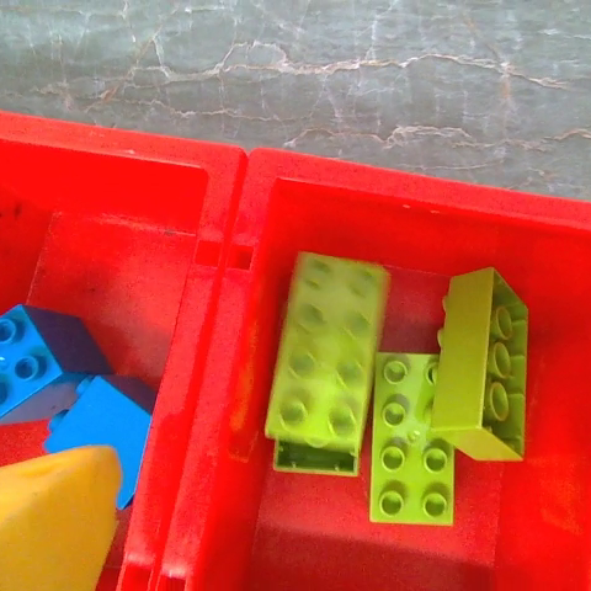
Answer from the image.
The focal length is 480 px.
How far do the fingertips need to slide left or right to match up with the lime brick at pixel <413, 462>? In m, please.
right: 0.019 meters
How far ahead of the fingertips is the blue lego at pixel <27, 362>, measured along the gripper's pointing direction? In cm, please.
7.3 centimeters
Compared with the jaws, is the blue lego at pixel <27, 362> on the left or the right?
left
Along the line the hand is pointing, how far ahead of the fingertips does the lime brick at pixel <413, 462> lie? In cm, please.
6.6 centimeters
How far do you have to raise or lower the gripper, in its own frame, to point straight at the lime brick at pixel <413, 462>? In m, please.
down: 0.065 meters
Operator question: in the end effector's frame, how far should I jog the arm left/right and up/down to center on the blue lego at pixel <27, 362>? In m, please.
left: 0.119 meters / down: 0.025 meters
